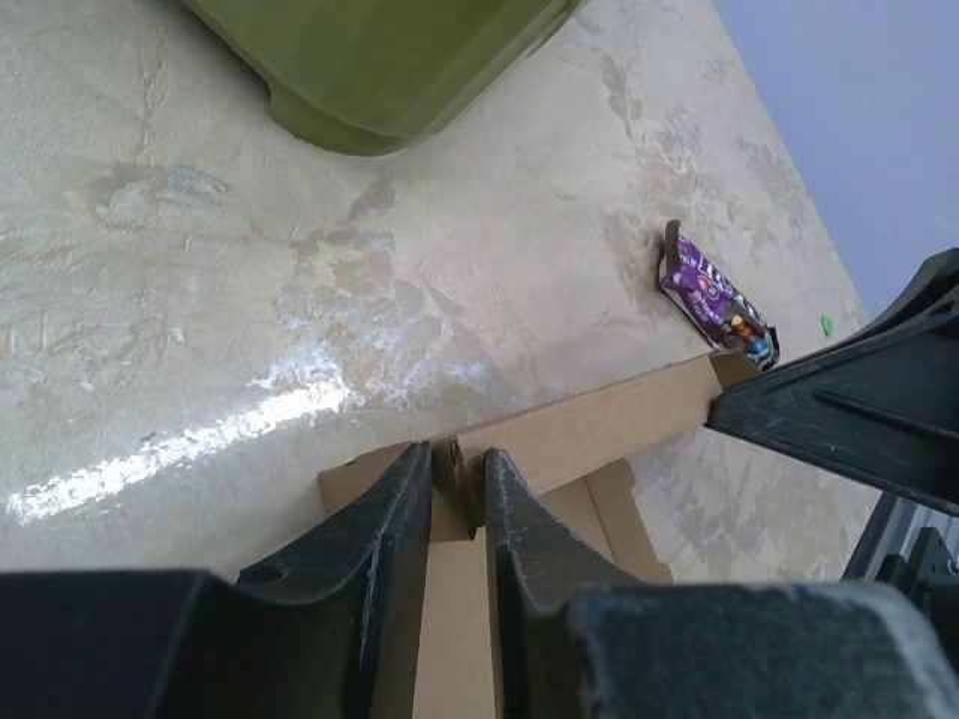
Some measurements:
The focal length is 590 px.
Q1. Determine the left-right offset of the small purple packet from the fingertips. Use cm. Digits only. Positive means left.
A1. -15.6

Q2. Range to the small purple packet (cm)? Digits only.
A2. 37.4

